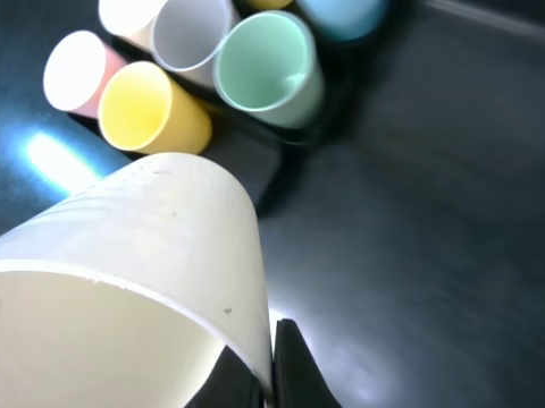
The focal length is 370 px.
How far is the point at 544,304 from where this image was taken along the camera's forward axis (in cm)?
26.2

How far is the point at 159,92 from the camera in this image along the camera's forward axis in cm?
31.7

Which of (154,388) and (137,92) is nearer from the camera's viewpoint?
(154,388)

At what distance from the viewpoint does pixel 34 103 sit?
0.482m

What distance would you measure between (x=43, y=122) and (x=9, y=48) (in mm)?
147

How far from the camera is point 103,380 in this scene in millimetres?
102

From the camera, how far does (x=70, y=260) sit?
6.0 centimetres

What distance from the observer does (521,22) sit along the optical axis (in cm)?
28.2

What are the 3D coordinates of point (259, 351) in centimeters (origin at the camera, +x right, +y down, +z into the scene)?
(-0.3, 2.9, 7.3)

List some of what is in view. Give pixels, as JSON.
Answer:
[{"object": "white cup", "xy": [120, 282]}]

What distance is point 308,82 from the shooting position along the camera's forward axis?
0.259 m

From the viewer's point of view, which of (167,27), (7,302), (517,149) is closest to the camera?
(7,302)

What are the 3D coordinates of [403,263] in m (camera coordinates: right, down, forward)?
(0.104, 0.048, 0.298)

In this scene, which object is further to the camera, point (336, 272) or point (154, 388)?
point (336, 272)

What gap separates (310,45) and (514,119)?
0.164 metres

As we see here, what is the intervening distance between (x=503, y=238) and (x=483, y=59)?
139 millimetres

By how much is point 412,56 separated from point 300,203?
154 mm

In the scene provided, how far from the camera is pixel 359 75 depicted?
32.2cm
